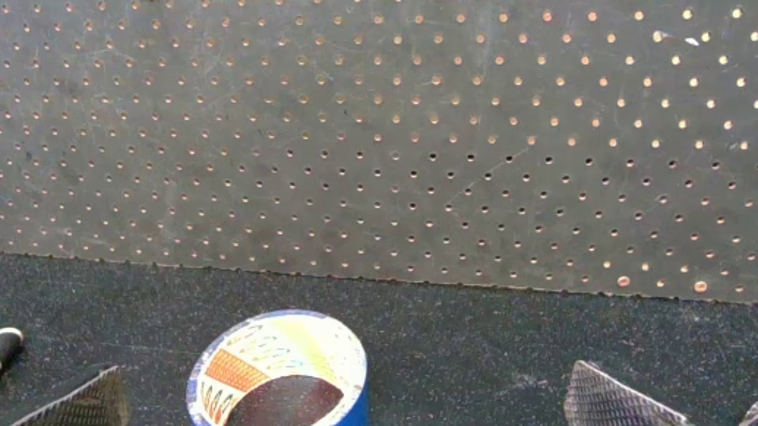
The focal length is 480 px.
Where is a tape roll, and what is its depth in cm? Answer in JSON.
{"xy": [286, 346], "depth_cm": 28.1}
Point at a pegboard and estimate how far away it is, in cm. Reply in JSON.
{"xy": [523, 123], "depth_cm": 31.5}
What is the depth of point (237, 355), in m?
0.263
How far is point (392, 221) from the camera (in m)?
0.362
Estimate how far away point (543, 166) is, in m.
0.324
